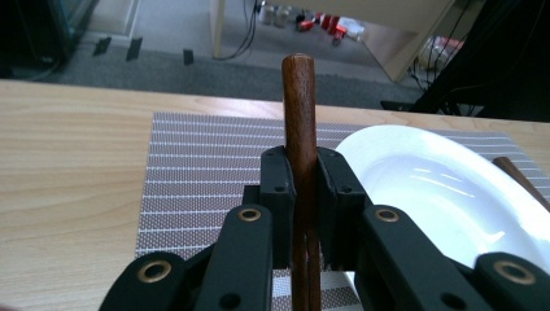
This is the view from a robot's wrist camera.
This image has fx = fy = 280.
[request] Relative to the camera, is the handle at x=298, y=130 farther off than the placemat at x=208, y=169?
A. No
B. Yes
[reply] A
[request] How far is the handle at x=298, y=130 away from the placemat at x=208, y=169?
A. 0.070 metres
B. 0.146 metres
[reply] B
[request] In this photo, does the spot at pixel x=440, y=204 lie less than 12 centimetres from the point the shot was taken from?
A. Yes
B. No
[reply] B
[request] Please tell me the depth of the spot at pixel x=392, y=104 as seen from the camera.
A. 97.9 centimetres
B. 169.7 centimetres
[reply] B
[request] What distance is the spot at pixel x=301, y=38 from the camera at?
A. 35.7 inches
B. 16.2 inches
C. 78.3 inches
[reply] C
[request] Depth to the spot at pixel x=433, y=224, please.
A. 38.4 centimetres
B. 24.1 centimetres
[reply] B
